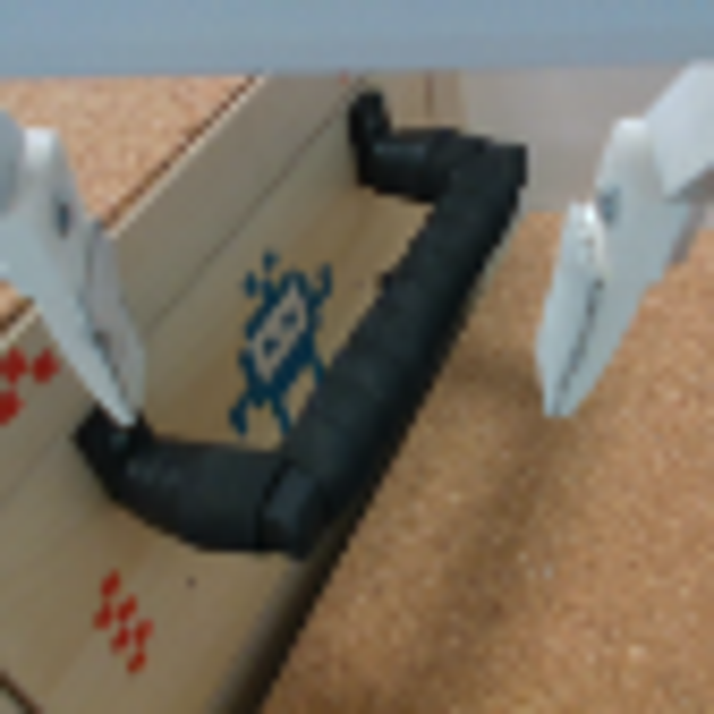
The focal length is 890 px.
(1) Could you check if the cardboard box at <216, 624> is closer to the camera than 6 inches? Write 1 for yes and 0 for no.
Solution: 0
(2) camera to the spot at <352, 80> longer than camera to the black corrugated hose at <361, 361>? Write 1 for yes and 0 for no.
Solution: 1
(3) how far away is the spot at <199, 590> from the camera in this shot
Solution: 14.0 inches
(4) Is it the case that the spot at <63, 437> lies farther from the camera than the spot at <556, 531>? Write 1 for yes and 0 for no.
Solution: 0
